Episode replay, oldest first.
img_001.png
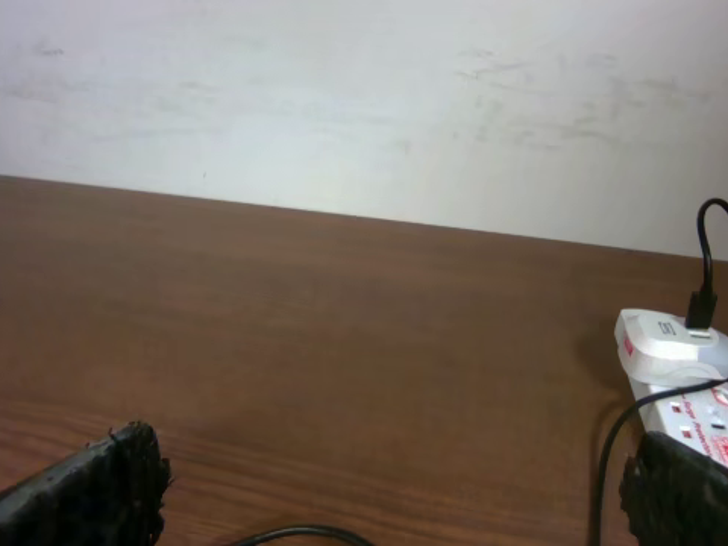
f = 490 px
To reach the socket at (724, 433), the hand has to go right.
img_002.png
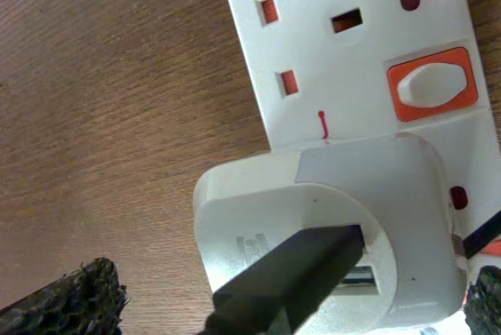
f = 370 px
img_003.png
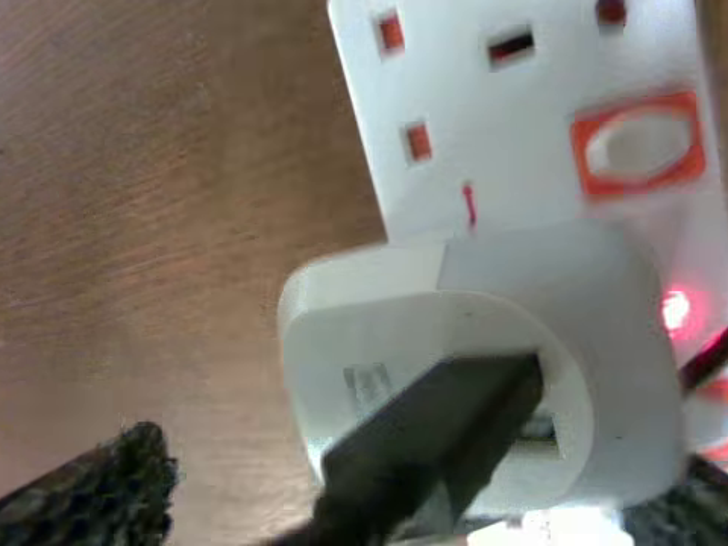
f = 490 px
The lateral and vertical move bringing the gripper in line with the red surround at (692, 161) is 5.2 centimetres right and 5.3 centimetres up.
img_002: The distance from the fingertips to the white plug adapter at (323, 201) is 2.8 centimetres.
